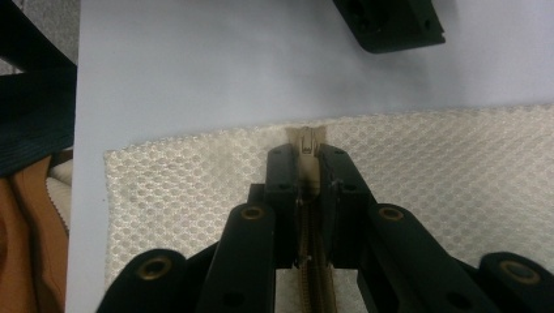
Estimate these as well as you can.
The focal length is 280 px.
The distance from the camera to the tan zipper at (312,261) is 87 mm.
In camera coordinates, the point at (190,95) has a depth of 123 mm.
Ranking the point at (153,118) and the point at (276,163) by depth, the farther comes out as the point at (153,118).
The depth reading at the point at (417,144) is 109 mm.
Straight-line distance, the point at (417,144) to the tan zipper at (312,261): 61 mm.
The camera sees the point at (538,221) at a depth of 100 mm.
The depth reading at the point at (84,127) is 124 mm.
